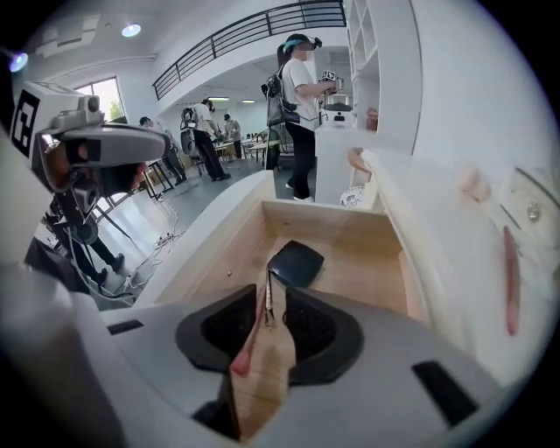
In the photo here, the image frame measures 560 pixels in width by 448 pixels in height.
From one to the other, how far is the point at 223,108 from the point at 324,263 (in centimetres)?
466.8

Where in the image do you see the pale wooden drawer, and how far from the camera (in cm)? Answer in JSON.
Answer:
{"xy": [367, 262], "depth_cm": 18.5}

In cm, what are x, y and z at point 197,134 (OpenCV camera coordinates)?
(-134.7, -159.9, 188.3)

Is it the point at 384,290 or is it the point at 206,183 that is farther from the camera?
the point at 206,183

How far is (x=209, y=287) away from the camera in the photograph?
0.439 feet

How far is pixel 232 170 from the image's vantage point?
2.65 meters

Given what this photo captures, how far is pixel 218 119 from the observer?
9.525 ft

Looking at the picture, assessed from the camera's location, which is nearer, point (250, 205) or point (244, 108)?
point (250, 205)

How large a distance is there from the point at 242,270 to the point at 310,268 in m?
0.10

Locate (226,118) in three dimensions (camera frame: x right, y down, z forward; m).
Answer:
(-1.170, -2.633, 2.661)

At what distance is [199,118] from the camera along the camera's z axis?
1.69m

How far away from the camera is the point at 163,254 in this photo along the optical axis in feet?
3.61

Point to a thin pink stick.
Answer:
(245, 357)

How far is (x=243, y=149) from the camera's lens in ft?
9.98

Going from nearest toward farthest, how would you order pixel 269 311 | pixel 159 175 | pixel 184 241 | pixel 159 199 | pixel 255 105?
pixel 184 241, pixel 269 311, pixel 159 199, pixel 159 175, pixel 255 105

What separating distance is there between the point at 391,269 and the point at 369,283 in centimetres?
5.4

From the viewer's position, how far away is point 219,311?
6.0 cm

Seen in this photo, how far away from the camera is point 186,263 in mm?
109

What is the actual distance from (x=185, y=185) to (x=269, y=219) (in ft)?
9.72
